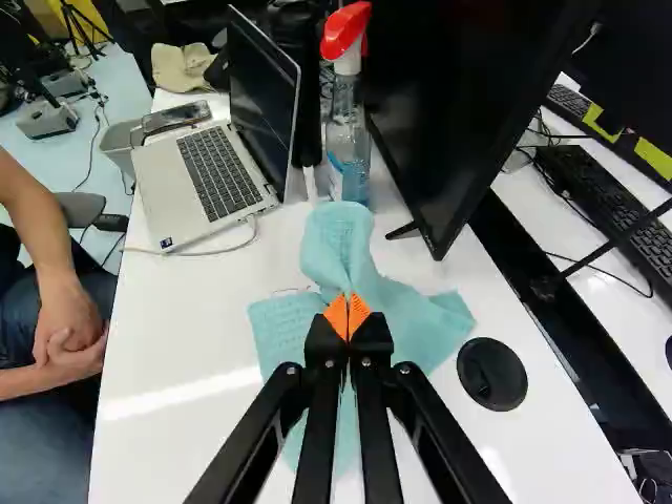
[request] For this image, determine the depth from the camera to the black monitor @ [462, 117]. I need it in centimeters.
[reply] About 24.7 cm from the camera.
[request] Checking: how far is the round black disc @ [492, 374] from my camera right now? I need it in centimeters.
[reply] Somewhere near 32.9 cm.
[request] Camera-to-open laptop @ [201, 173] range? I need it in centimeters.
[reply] Maybe 50.3 cm.
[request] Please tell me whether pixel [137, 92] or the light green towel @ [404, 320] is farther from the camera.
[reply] pixel [137, 92]
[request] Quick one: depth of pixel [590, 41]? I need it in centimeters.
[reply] The camera is 38.3 cm from pixel [590, 41].
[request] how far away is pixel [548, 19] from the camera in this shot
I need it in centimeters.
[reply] Maybe 15.1 cm.
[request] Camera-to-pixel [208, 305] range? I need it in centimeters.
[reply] That's 38.0 cm.
